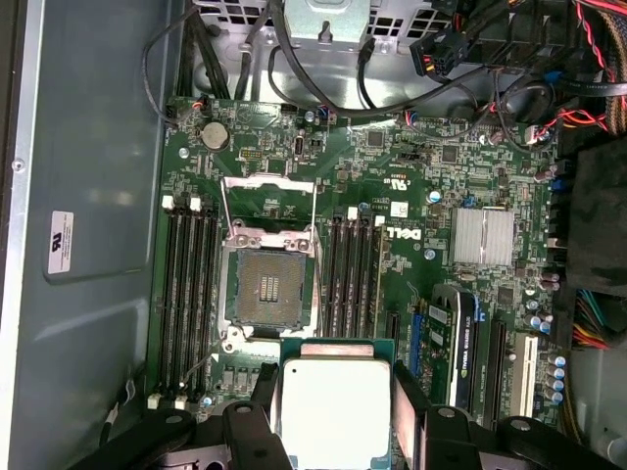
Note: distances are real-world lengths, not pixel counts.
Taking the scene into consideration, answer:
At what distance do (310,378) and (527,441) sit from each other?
7.4 centimetres

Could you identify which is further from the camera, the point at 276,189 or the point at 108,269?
the point at 276,189

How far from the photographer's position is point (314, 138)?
30.1cm

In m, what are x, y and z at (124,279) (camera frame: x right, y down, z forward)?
(-0.126, 0.025, 0.260)

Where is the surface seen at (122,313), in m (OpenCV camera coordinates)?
(-0.129, 0.049, 0.263)

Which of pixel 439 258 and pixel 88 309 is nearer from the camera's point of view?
pixel 88 309

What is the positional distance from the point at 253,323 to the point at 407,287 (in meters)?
0.121

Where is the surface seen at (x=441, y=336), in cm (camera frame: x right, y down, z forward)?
(8.2, 5.9, 24.5)

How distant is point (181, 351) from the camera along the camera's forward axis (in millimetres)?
299

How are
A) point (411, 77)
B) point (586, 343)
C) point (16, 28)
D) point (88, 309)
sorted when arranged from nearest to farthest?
point (16, 28)
point (88, 309)
point (586, 343)
point (411, 77)

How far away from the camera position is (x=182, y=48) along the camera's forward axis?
31.5cm

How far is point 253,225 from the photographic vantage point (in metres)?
0.301

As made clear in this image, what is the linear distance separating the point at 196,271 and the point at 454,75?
24.8 centimetres

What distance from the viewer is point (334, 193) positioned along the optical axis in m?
0.301

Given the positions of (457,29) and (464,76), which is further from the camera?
(464,76)

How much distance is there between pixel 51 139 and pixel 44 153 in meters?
0.011

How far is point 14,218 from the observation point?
5.89 inches

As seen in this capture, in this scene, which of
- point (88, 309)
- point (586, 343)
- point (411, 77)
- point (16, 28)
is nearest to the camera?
point (16, 28)

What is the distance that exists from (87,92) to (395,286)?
235 millimetres

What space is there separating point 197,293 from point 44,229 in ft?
0.444

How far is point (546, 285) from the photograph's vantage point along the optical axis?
0.295 m

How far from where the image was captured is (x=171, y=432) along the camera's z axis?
0.096 metres

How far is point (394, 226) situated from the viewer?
301mm
